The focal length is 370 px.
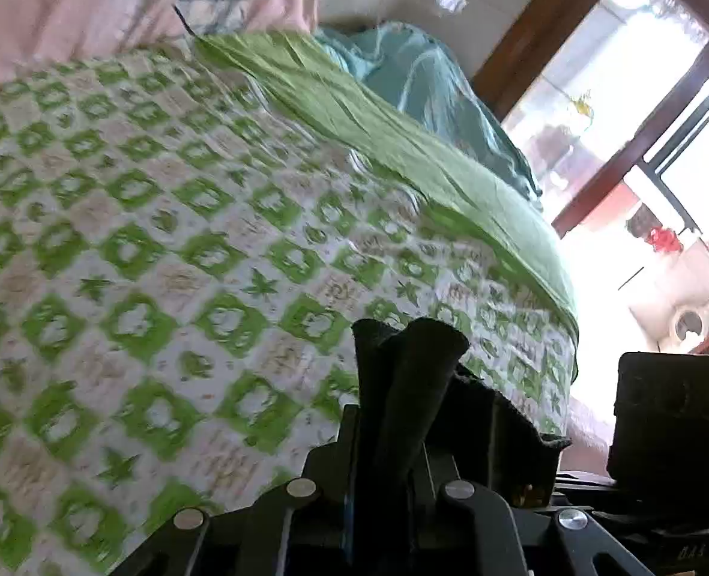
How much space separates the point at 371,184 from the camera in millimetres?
404

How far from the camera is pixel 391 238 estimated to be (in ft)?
1.171

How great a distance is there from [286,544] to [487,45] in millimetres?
1845

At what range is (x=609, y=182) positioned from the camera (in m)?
2.663

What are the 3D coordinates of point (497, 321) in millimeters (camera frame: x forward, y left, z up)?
(355, -145, -33)

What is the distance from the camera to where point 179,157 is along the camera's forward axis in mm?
288

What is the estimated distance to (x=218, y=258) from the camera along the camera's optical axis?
9.88 inches

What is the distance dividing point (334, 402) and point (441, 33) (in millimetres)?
1646

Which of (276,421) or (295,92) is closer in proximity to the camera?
(276,421)

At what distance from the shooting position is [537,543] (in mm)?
57

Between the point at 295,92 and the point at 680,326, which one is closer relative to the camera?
the point at 295,92

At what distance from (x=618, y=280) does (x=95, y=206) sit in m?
4.450

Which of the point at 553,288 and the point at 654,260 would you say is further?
the point at 654,260

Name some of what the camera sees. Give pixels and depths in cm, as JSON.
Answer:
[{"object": "dark charcoal fabric pants", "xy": [404, 392], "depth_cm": 9.0}]

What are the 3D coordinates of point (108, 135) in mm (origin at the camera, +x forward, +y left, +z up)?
(259, 222, 141)

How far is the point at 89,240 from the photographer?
0.209 m

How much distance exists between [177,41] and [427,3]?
1312mm

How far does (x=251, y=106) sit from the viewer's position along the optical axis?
0.370 meters
